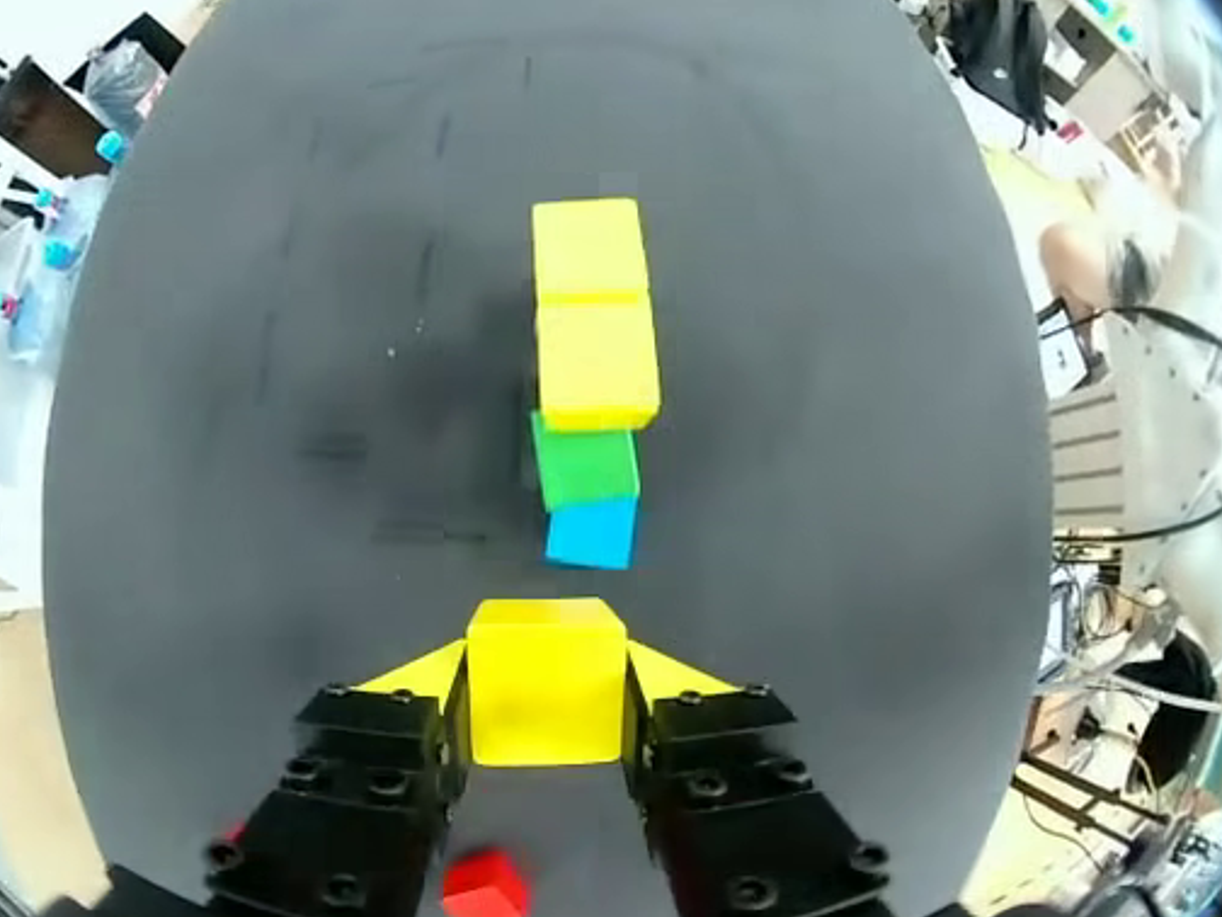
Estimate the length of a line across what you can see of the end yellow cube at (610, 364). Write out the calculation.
Real size ~ 3.0 cm
Edge pixels: (539, 371), (655, 361)
Apparent size = sqrt((655 - 539)**2 + (371 - 361)**2) = 116 px
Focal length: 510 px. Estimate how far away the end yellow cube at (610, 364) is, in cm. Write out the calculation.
Distance from the camera = focal length * real size / apparent size = 510 * 3.0 / 116 = 13.2 cm
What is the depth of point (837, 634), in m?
0.201
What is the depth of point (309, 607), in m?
0.214
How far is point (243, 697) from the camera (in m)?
0.210
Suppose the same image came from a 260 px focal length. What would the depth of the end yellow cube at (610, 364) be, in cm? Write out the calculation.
Distance from the camera = focal length * real size / apparent size = 260 * 3.0 / 116 = 6.7 cm
